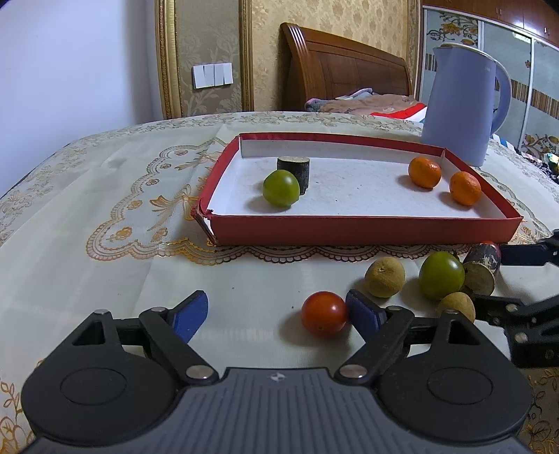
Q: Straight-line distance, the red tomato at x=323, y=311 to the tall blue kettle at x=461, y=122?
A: About 455mm.
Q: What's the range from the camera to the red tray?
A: It's 263mm away.
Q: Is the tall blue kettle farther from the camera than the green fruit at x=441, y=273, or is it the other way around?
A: The tall blue kettle, it's more distant.
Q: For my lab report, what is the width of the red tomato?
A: The red tomato: about 25mm.
